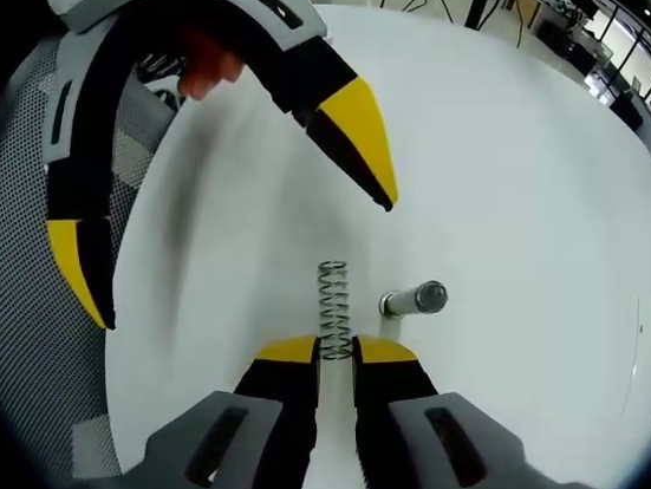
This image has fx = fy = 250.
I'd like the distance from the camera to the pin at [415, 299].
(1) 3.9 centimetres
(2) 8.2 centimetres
(2)
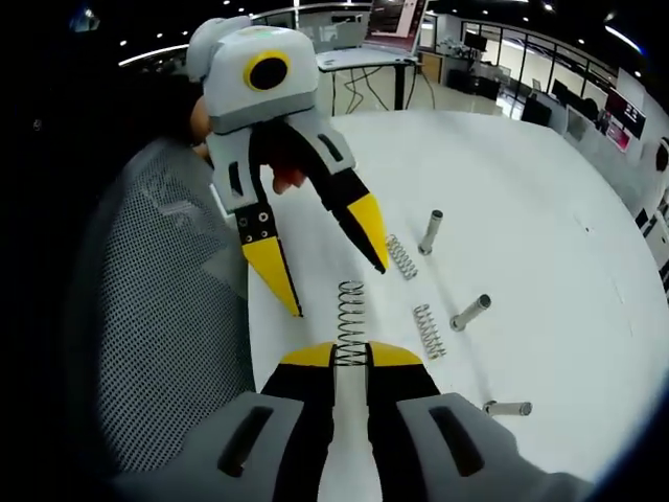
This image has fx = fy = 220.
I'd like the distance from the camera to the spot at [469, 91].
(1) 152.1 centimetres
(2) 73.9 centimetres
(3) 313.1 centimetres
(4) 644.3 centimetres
(3)
